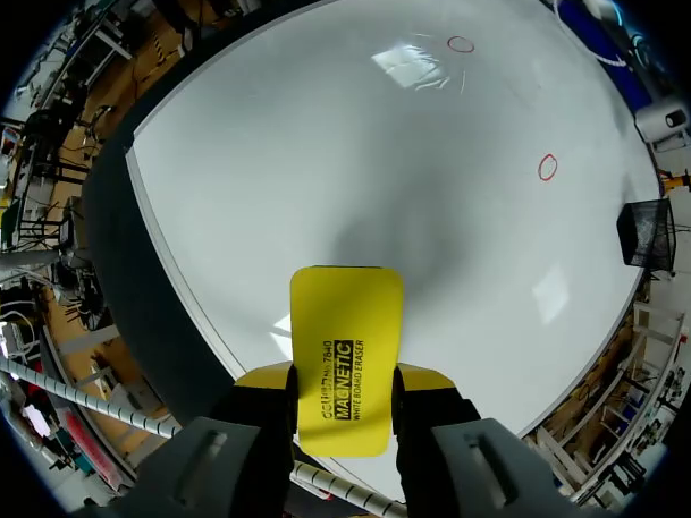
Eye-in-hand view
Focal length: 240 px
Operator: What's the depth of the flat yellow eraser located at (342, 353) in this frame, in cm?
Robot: Approximately 9.3 centimetres.
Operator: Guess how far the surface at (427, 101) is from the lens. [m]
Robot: Approximately 0.164 metres.
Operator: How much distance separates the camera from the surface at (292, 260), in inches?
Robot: Approximately 6.9 inches.
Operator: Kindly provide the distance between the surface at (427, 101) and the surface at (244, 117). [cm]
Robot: Approximately 16.0 centimetres.
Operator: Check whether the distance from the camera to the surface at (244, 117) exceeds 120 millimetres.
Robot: Yes.
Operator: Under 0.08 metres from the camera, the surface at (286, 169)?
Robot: No.
